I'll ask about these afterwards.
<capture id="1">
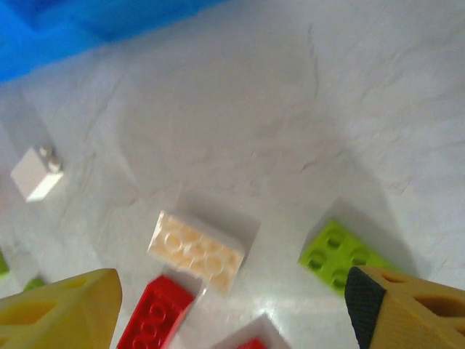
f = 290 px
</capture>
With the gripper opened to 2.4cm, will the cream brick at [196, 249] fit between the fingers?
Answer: No.
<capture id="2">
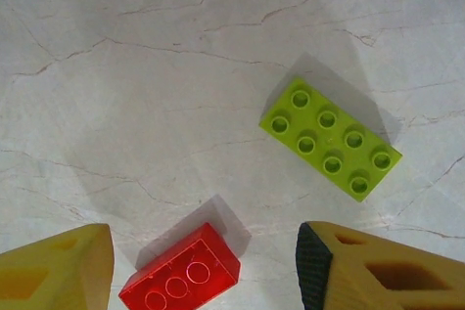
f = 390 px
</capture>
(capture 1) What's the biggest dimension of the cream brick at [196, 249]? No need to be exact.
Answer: ~6cm.
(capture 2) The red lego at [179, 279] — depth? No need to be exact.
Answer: ~21cm.
